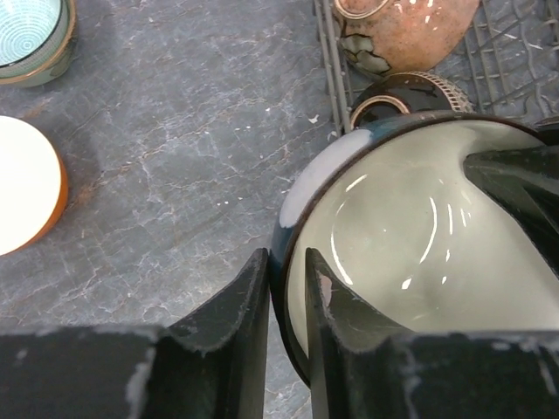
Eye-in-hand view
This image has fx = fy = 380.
### How far is point column 130, row 317 located from point column 300, row 35 in millimetres?
321

### Which is closer: point column 130, row 317, point column 527, row 240?
point column 527, row 240

### Which one is closer to the lens, point column 300, row 35 or point column 471, row 219, in this image?
point column 471, row 219

### Which is closer: point column 24, row 18, point column 401, row 319?
point column 401, row 319

### How far off is point column 240, row 343 from whoever took this picture in millimetres?
65

### how far is point column 240, row 343 from point column 24, row 18 in real life
(in millimetres)
412

### Measure point column 527, row 240 to point column 401, row 319, straight line. (in millimetres)
60

